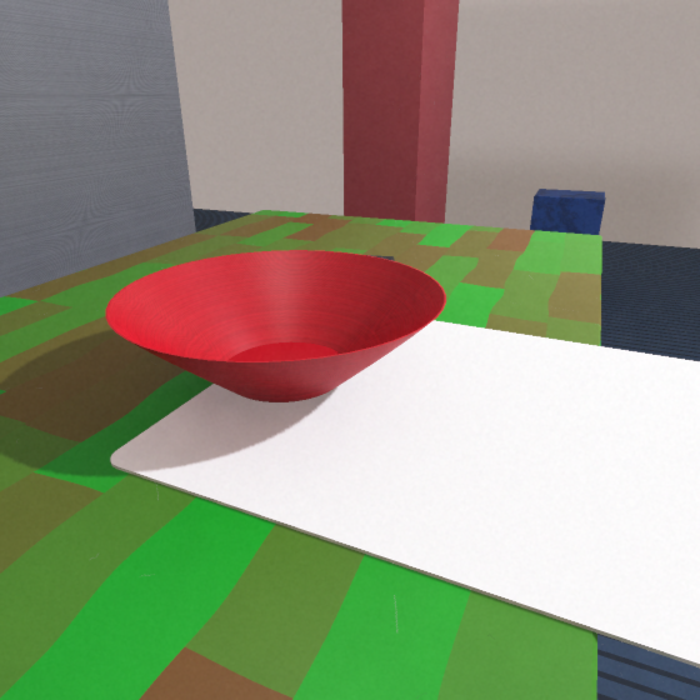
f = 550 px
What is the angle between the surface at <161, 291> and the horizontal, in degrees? 44°
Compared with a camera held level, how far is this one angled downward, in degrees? 25°
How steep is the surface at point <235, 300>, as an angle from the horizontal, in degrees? 42°
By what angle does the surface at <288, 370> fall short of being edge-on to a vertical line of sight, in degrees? 46°
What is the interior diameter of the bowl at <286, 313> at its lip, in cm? 21.5 centimeters
